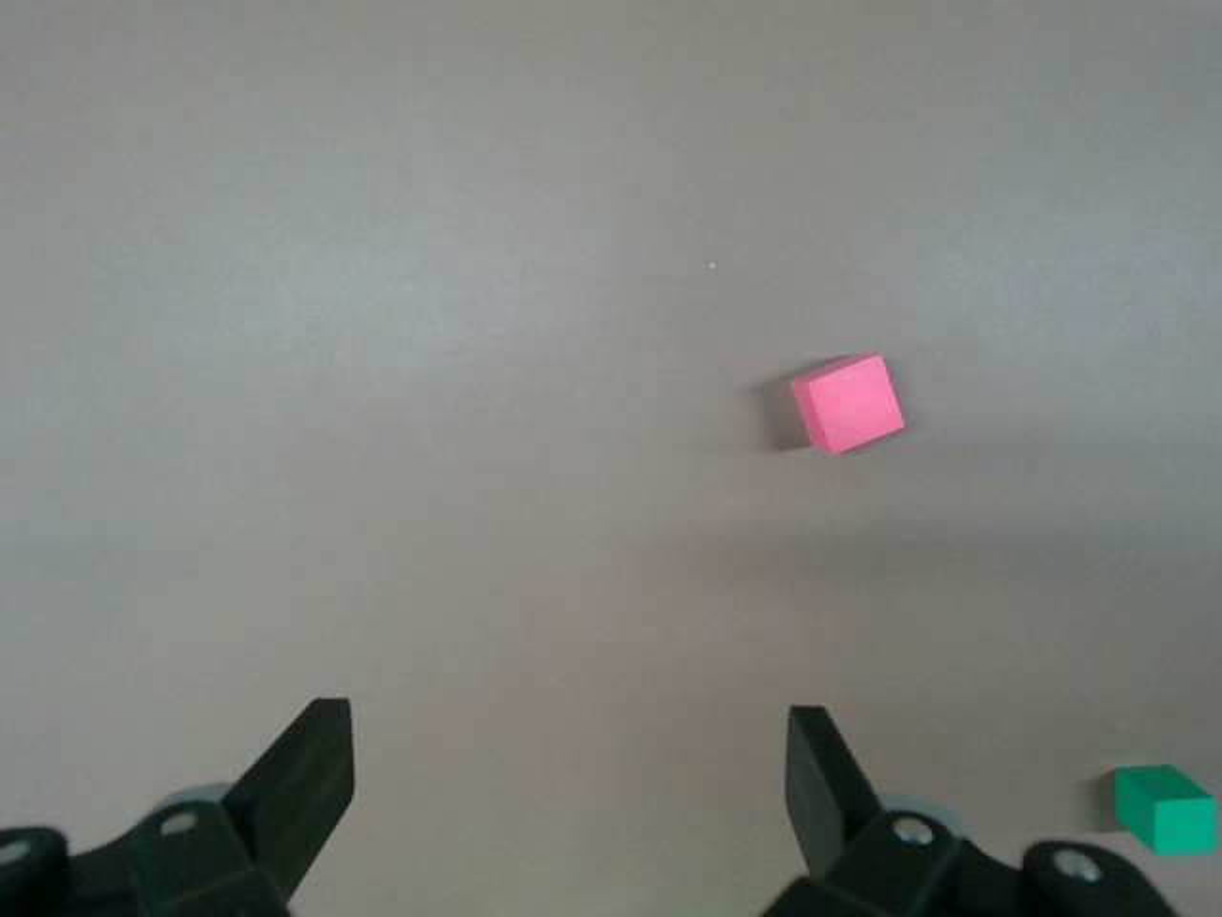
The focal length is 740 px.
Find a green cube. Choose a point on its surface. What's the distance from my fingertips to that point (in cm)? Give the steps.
Where the fingertips would meet: pixel (570, 746), depth ≈ 16.4 cm
Green cube: pixel (1165, 807), depth ≈ 61.0 cm
Forward = object depth − fingertip depth = 61.0 − 16.4 = 44.6 cm
Right of the fingertips ≈ 46.6 cm
Down from the fingertips ≈ 22.0 cm
Straight-line distance = √(forward² + right² + down²) = √(44.6² + 46.6² + 22.0²) = 68.2 cm
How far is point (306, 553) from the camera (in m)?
0.645
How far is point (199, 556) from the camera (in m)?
0.647
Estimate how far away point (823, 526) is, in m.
0.631
